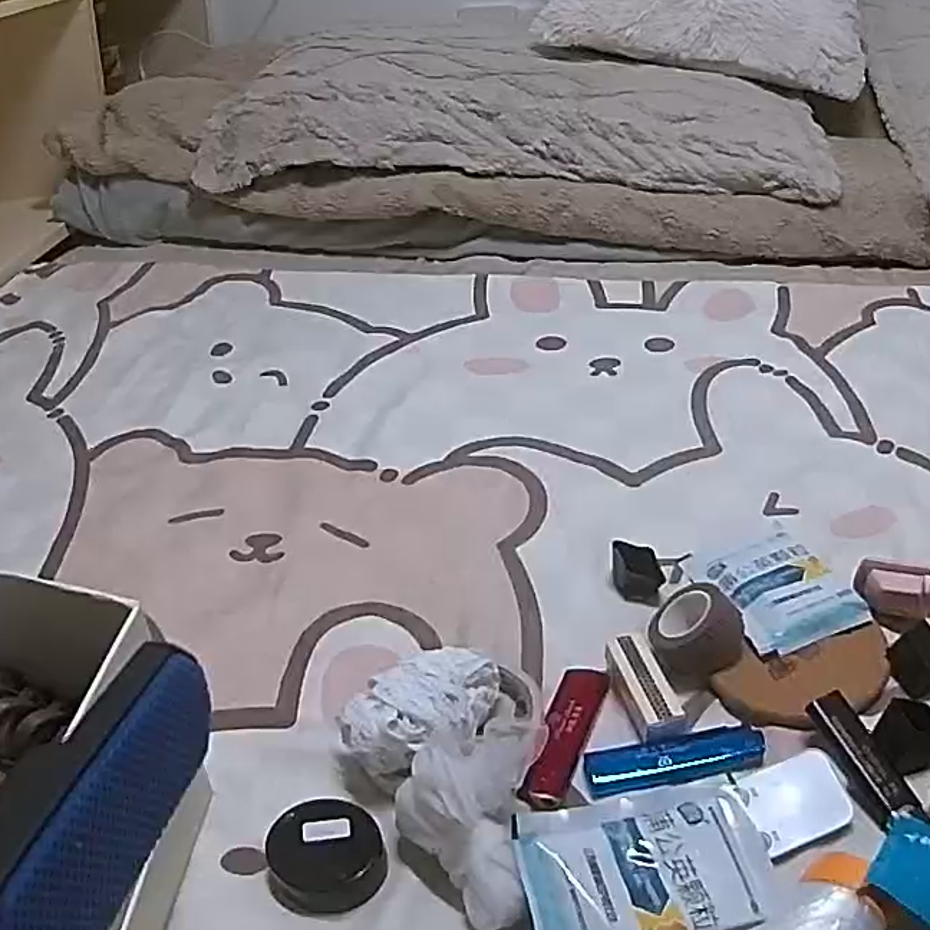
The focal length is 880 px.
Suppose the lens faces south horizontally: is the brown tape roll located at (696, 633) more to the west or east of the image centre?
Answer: west
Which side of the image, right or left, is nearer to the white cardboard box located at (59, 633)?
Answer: left
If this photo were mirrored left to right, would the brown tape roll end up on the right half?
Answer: no
